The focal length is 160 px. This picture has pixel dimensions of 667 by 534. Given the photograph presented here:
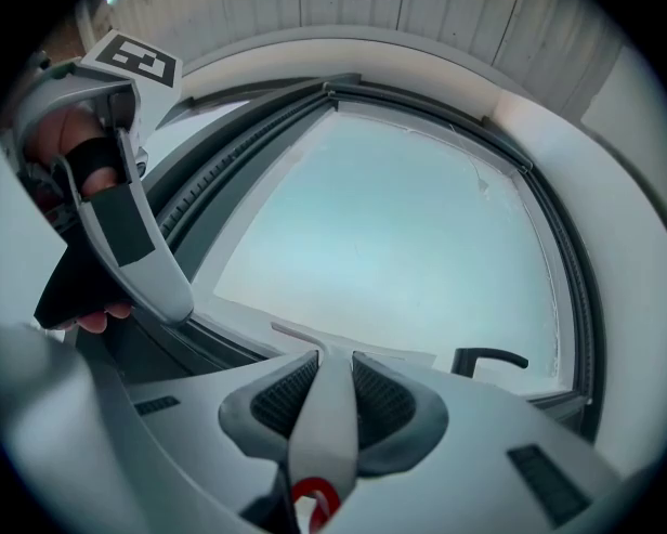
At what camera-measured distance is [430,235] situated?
0.255 metres

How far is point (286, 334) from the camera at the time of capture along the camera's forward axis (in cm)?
16.9

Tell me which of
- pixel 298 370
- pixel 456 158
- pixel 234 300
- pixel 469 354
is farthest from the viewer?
pixel 456 158

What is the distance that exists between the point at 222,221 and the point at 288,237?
0.121 meters

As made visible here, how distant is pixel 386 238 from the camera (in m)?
0.247

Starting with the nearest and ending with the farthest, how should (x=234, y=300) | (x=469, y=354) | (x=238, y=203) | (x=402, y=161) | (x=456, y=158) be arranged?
(x=469, y=354), (x=234, y=300), (x=238, y=203), (x=402, y=161), (x=456, y=158)

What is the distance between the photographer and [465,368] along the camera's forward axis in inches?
5.27

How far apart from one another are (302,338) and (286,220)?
0.593 feet

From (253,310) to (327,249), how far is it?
0.420 feet

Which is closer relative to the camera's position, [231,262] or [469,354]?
[469,354]

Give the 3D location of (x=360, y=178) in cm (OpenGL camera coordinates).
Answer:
(5.4, 18.2, -31.1)

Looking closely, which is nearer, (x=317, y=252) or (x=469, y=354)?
(x=469, y=354)

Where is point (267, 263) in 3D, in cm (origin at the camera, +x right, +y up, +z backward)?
(-9.1, 0.5, -22.0)

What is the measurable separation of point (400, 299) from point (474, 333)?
133 millimetres

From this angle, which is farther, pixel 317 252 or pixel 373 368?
pixel 317 252

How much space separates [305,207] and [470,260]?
0.303 metres

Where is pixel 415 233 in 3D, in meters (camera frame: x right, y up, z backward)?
(0.137, 0.057, -0.255)

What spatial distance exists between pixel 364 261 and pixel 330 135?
1.339 feet

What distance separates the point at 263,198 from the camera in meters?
0.275

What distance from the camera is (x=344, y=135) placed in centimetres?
40.3

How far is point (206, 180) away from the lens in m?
0.191

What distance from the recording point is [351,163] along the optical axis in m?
0.335

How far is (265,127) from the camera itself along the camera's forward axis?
0.846 ft
